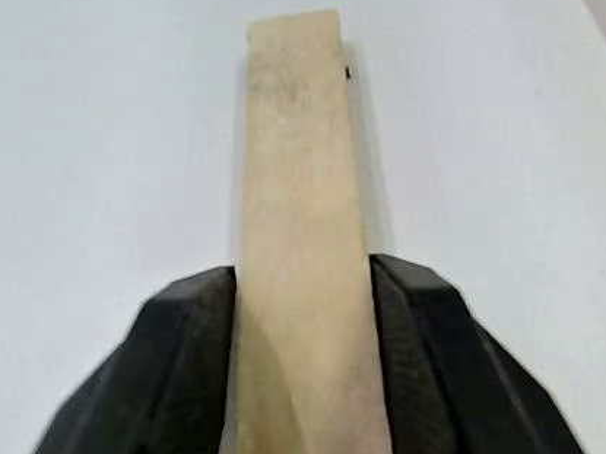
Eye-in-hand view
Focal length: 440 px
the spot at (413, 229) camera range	11.6 centimeters.
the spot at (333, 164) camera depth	10.7 centimeters.
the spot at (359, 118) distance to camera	13.3 centimeters.
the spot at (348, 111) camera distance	11.5 centimeters.
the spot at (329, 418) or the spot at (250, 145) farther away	The spot at (250, 145).
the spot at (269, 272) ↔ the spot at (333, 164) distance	3.1 centimeters.
